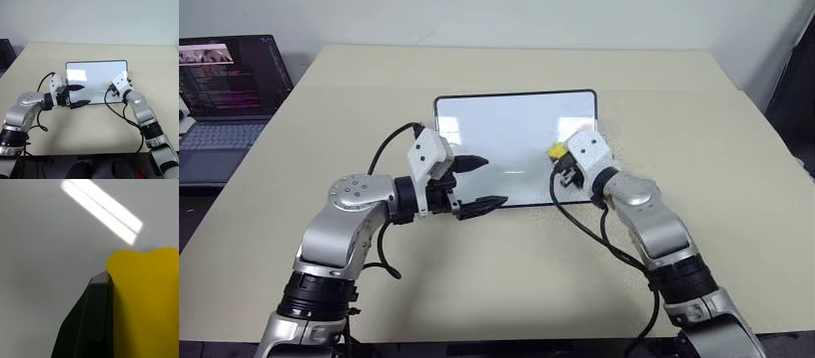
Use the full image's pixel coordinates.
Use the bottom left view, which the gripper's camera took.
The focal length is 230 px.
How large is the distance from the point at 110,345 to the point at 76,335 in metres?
0.01

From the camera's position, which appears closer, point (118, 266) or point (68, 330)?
point (68, 330)

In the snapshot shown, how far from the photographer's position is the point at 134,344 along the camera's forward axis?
81 millimetres

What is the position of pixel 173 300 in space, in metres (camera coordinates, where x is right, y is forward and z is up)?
(0.032, 0.084, -0.012)

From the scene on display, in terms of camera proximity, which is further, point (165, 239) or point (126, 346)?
point (165, 239)

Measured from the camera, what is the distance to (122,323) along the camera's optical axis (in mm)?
84

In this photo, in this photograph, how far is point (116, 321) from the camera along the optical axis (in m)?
0.09

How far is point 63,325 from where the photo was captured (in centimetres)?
7.0

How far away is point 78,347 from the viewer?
2.46 inches

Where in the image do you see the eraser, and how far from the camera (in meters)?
(152, 313), 0.084 meters

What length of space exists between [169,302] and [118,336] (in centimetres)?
2.3

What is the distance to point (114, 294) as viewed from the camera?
8.9cm

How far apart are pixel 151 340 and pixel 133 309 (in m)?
0.01

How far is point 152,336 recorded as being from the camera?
8.1cm

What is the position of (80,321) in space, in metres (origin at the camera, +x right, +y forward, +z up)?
(-0.002, 0.069, -0.016)

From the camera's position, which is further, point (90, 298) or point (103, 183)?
point (103, 183)

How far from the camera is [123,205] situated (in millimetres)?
125
